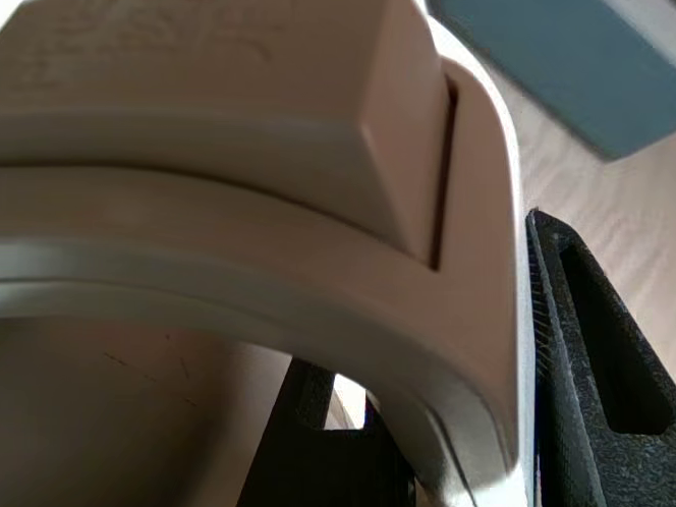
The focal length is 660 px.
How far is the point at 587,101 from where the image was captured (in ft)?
1.29

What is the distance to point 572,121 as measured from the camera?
0.41 meters

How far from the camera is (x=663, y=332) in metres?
0.39

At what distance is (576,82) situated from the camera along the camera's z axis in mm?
387

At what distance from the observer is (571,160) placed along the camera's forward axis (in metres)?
0.41

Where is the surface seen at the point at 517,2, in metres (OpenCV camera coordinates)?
(0.104, -0.145, 0.366)

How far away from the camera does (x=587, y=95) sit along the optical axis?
38.9 centimetres

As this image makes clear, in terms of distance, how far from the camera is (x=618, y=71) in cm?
36.3

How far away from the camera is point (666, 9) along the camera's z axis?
1.133 ft

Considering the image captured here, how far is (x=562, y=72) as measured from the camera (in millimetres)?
387
